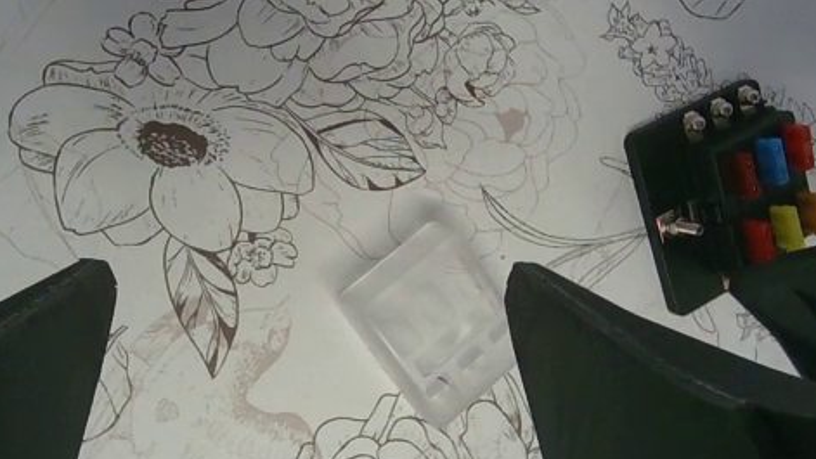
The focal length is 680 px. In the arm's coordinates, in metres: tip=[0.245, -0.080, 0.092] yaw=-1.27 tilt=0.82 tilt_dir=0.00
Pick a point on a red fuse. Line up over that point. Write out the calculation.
Red fuse: pixel (797, 134)
Going straight down, the gripper lands at: (222, 220)
Error right in the picture ≈ 0.229 m
Error up in the picture ≈ 0.027 m
Picture right, in the arm's axes = (cos(yaw), sin(yaw)) = (cos(-1.27), sin(-1.27)) = (0.296, -0.955)
Picture up, in the arm's axes = (-sin(yaw), cos(yaw)) = (0.955, 0.296)
Move = error right × picture right + error up × picture up = 0.229 × (0.296, -0.955) + 0.027 × (0.955, 0.296) = (0.094, -0.211) m
Goal = tip + move = (0.245, -0.080) + (0.094, -0.211) = (0.339, -0.291) m
Distance to move = √(0.094² + (-0.211)²) = 0.231 m
Lined up already (within 0.02 m)? 0.231 ≥ 0.02, so no
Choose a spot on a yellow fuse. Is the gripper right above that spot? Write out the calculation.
Yellow fuse: pixel (783, 215)
Going straight down, the gripper lands at: (222, 220)
Error right in the picture ≈ 0.222 m
Error up in the picture ≈ -0.005 m
Picture right, in the arm's axes = (cos(yaw), sin(yaw)) = (cos(-1.27), sin(-1.27)) = (0.296, -0.955)
Picture up, in the arm's axes = (-sin(yaw), cos(yaw)) = (0.955, 0.296)
Move = error right × picture right + error up × picture up = 0.222 × (0.296, -0.955) + (-0.005) × (0.955, 0.296) = (0.061, -0.213) m
Goal = tip + move = (0.245, -0.080) + (0.061, -0.213) = (0.306, -0.293) m
Distance to move = √(0.061² + (-0.213)²) = 0.222 m
Lined up (within 0.02 m)? 0.222 ≥ 0.02, so no
